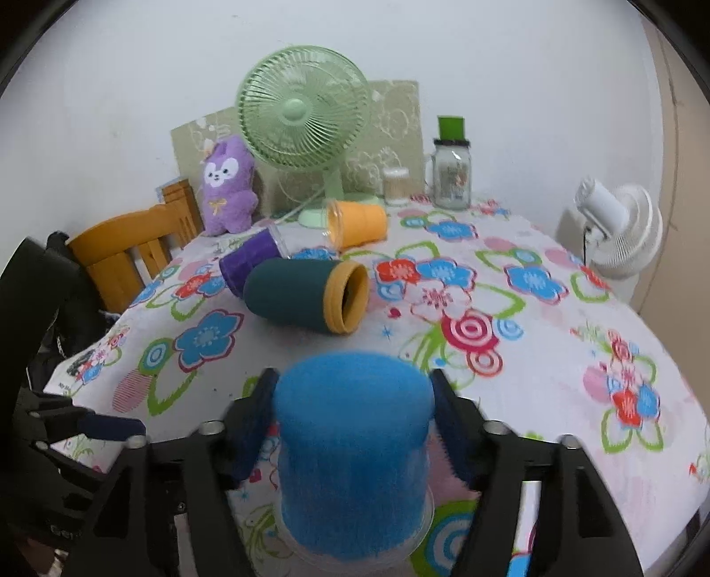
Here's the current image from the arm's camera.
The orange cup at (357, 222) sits 36 cm from the camera.
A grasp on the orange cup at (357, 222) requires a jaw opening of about 6 cm.
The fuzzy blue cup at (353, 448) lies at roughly 8 cm from the camera.
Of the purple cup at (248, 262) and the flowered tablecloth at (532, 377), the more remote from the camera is the purple cup.
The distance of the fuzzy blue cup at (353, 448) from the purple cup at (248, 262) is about 25 cm.
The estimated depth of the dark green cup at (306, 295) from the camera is 22 cm.
